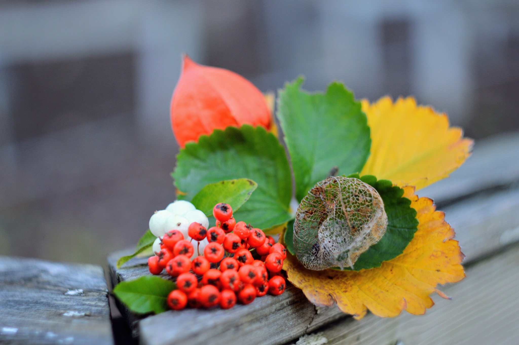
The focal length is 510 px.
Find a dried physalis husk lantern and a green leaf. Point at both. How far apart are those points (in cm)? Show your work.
Dried physalis husk lantern: at (337, 223), depth ≈ 21.8 cm
Green leaf: at (393, 232), depth ≈ 23.2 cm
Difference in the image plane ≈ 2.8 cm
Depth difference = 23.2 − 21.8 = 1.4 cm
Total distance = √(difference in the image plane² + depth difference²) = √(2.8² + 1.4²) = 3.1 cm
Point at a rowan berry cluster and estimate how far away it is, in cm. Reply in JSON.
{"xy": [220, 263], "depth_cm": 20.9}
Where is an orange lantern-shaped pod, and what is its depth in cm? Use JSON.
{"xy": [214, 102], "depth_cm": 28.7}
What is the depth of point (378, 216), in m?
0.204
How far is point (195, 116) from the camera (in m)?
0.289
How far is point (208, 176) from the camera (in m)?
0.266
